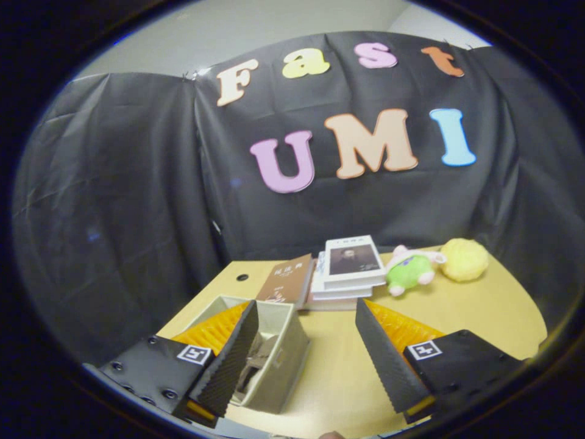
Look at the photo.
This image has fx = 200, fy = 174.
Pixel (283, 258) appears at a camera distance of 1043 millimetres.
The depth of the yellow fluffy ball located at (464, 260) is 415 millimetres.
A string stretched from the brown book located at (287, 280) to the green plush toy located at (411, 271) would measure 368 millimetres.
The depth of the green plush toy located at (411, 271) is 455 millimetres.
Along the camera's viewing axis, the yellow table located at (462, 317) is 297 millimetres out.
The distance from the camera to the beige fabric storage box located at (280, 360) comes out to 243 millimetres.
